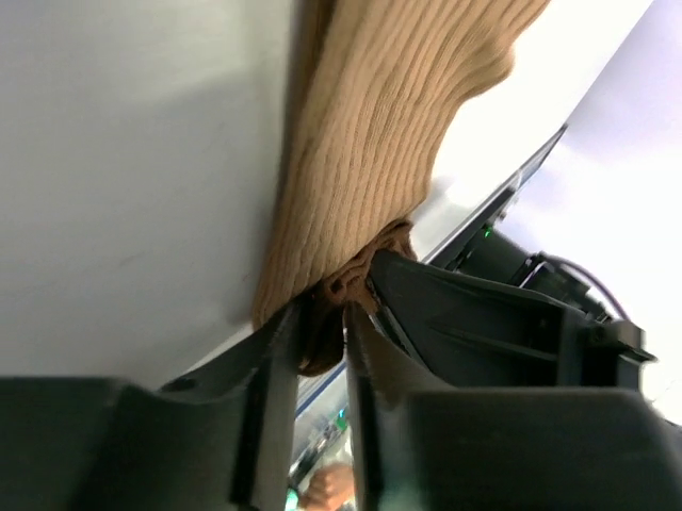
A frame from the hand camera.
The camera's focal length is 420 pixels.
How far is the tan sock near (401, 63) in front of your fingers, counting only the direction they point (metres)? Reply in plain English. Along where the gripper points, the separation between its tips and the tan sock near (401, 63) is 0.022 metres.
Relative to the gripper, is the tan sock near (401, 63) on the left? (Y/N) N.
